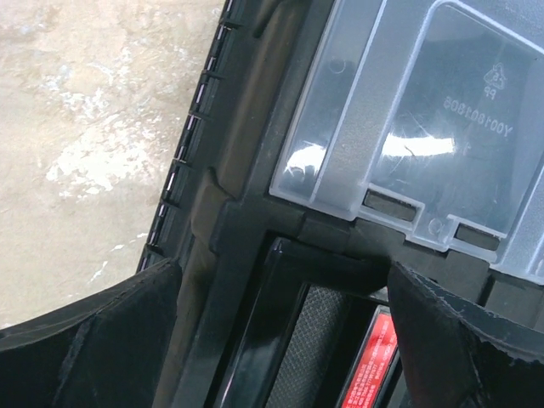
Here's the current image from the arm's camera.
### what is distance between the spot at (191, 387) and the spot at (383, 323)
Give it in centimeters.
I'd say 8.2 centimeters.

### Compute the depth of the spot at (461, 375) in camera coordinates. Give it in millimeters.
Around 77 millimeters.

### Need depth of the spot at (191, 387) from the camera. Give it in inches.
The spot at (191, 387) sits about 5.6 inches away.

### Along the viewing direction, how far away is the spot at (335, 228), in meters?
Roughly 0.140 meters.

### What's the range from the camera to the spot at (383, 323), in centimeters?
15.2 centimeters, roughly.

